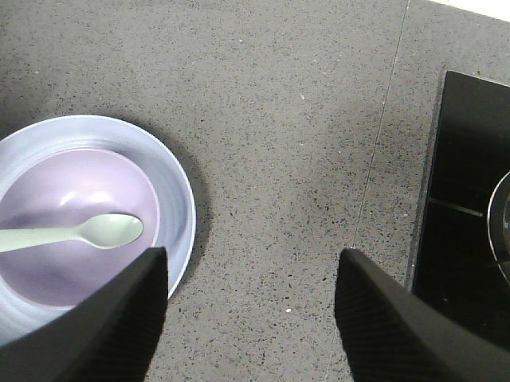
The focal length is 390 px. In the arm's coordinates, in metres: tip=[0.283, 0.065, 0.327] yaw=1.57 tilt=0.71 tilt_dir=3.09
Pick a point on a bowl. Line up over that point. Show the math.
Bowl: pixel (76, 185)
Where the gripper would land: (236, 305)
Gap right in the picture: about -0.154 m
Gap up in the picture: about 0.106 m
Picture right, in the arm's axes = (cos(yaw), sin(yaw)) = (cos(1.57), sin(1.57)) = (0.001, 1.000)
Picture up, in the arm's axes = (-sin(yaw), cos(yaw)) = (-1.000, 0.001)
Move = gap right * picture right + gap up * picture up = -0.154 * (0.001, 1.000) + 0.106 * (-1.000, 0.001) = (-0.106, -0.154) m
Target = tip + move = (0.283, 0.065) + (-0.106, -0.154) = (0.177, -0.089) m
Distance to move = sqrt((-0.106)^2 + (-0.154)^2) = 0.187 m
Already lined up (within 0.02 m)? 0.187 >= 0.02, so no
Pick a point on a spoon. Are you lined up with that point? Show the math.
Spoon: pixel (107, 231)
Where the gripper would land: (236, 305)
Gap right in the picture: about -0.119 m
Gap up in the picture: about 0.062 m
Picture right, in the arm's axes = (cos(yaw), sin(yaw)) = (cos(1.57), sin(1.57)) = (0.001, 1.000)
Picture up, in the arm's axes = (-sin(yaw), cos(yaw)) = (-1.000, 0.001)
Move = gap right * picture right + gap up * picture up = -0.119 * (0.001, 1.000) + 0.062 * (-1.000, 0.001) = (-0.062, -0.119) m
Target = tip + move = (0.283, 0.065) + (-0.062, -0.119) = (0.221, -0.054) m
Distance to move = sqrt((-0.062)^2 + (-0.119)^2) = 0.134 m
Lined up (within 0.02 m)? 0.134 >= 0.02, so no
